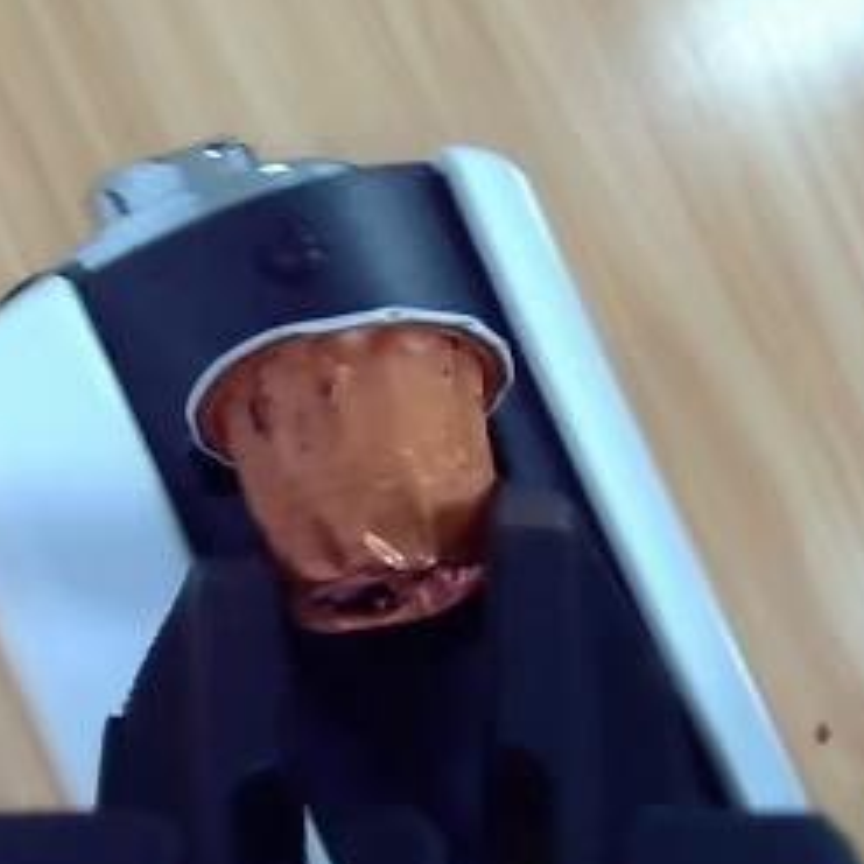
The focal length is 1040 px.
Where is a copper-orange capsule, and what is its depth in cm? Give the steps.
Location: (351, 466)
Edge pixels: (343, 332), (381, 623)
Size in pixels = √((381 - 343)² + (623 - 332)²) = 293 px
True size ≈ 3.3 cm
Depth = focal length × true size / size in pixels = 1040 × 3.3 / 293 = 11.7 cm
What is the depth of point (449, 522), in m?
0.11
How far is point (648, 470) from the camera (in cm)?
14.3
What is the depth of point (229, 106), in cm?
35.4
